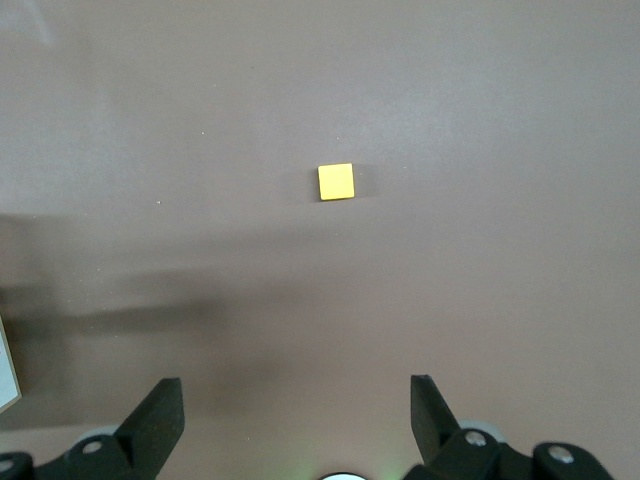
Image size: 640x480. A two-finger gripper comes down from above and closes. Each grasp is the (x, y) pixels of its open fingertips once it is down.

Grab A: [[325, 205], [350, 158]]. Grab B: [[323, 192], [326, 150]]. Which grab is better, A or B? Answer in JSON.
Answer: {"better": "A", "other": "finger_hits_object"}

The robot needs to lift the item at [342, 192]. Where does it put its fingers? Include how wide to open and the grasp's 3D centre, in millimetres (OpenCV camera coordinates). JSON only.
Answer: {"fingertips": [[314, 182], [358, 180]], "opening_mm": 69, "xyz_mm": [22, -94, 607]}

